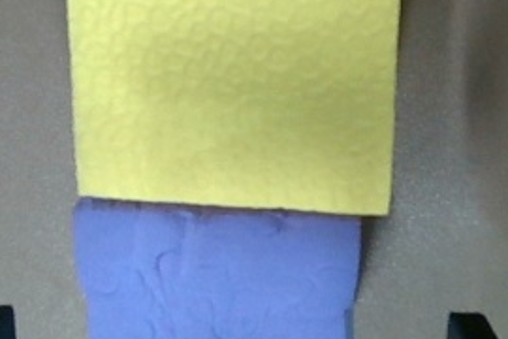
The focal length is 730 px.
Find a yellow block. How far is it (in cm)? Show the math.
Pixel: (232, 4)
Opposite edges: (72, 40), (395, 49)
Apparent size = sqrt((395 - 72)^2 + (49 - 40)^2) = 323 px
Actual size: about 5.8 cm
Depth = focal length * actual size / apparent size = 730 * 5.8 / 323 = 13.1 cm
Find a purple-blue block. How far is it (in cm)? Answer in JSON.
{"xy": [221, 309], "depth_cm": 14.4}
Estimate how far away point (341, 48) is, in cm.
12.6
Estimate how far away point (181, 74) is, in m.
0.13
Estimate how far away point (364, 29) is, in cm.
12.5
